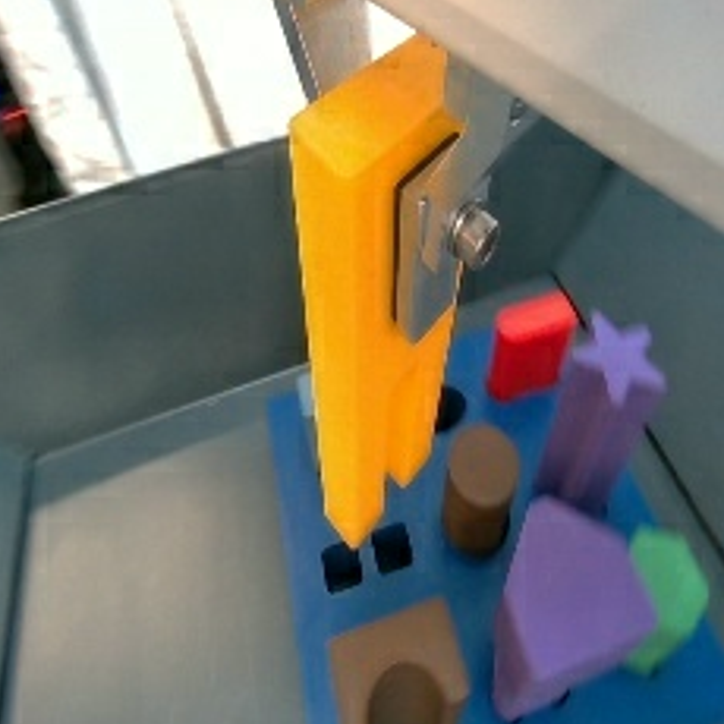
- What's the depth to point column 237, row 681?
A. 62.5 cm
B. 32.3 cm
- B
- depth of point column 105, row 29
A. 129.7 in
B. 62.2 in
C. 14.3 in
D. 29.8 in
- C
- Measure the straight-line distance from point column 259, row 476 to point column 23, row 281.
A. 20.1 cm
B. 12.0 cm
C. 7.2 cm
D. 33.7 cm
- A
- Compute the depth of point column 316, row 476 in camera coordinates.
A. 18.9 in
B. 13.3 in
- B
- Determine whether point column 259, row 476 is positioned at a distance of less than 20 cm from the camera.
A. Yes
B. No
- B
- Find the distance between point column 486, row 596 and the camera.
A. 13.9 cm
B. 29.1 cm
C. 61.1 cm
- B
